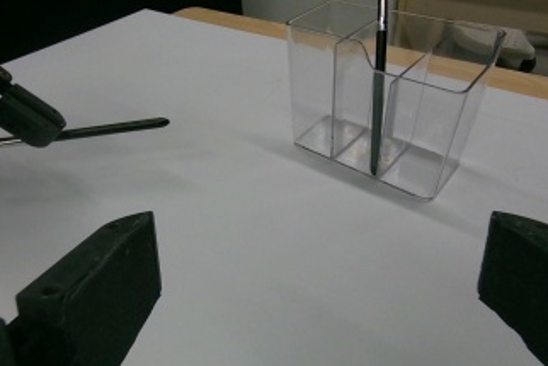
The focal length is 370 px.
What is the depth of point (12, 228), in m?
0.27
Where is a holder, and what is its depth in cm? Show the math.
Location: (443, 53)
Opposite edges: (290, 52), (472, 118)
Span in pixels = √((472 − 290)² + (118 − 52)²) = 194 px
Real span ≈ 13.0 cm
Distance = focal length × real span / span in pixels = 370 × 13.0 / 194 = 24.8 cm
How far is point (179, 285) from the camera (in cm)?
22.5
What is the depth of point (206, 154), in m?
0.32
